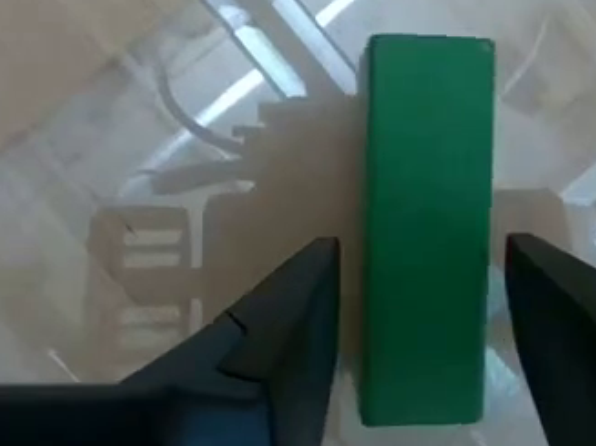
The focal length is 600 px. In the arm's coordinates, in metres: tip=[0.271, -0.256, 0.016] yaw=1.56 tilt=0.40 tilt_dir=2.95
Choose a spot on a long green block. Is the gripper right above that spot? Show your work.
Long green block: pixel (427, 195)
Going straight down, the gripper lands at: (421, 258)
Offset right in the image ≈ 0.002 m
Offset up in the image ≈ 0.012 m
Image right, in the arm's axes = (cos(yaw), sin(yaw)) = (cos(1.56), sin(1.56)) = (0.011, 1.000)
Image up, in the arm's axes = (-sin(yaw), cos(yaw)) = (-1.000, 0.011)
Move = offset right × image right + offset up × image up = 0.002 × (0.011, 1.000) + 0.012 × (-1.000, 0.011) = (-0.012, 0.002) m
Goal = tip + move = (0.271, -0.256) + (-0.012, 0.002) = (0.259, -0.254) m
Distance to move = √((-0.012)² + 0.002²) = 0.012 m
Lined up (within 0.02 m)? 0.012 < 0.02, so yes
